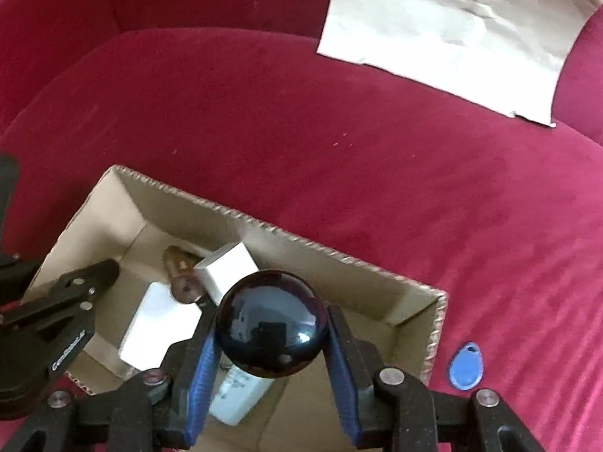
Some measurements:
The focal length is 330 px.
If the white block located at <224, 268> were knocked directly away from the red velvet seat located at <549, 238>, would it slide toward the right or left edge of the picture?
left
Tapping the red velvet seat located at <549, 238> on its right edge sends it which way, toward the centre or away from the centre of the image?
toward the centre
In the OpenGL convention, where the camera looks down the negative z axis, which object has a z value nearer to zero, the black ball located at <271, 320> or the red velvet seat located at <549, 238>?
the black ball
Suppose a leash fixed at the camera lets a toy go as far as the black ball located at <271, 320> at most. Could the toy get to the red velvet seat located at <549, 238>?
no
